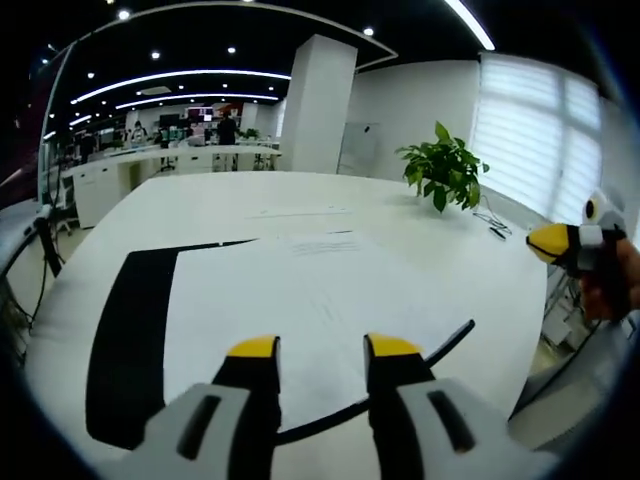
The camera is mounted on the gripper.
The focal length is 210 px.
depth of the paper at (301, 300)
24.3 cm
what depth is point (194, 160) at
179.7 cm
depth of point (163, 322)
17.3 cm
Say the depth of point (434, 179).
71.7 cm
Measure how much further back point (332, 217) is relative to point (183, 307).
33.5 cm
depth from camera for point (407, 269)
33.5 cm
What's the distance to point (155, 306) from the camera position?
18.7 cm
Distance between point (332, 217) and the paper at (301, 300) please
32.2 cm
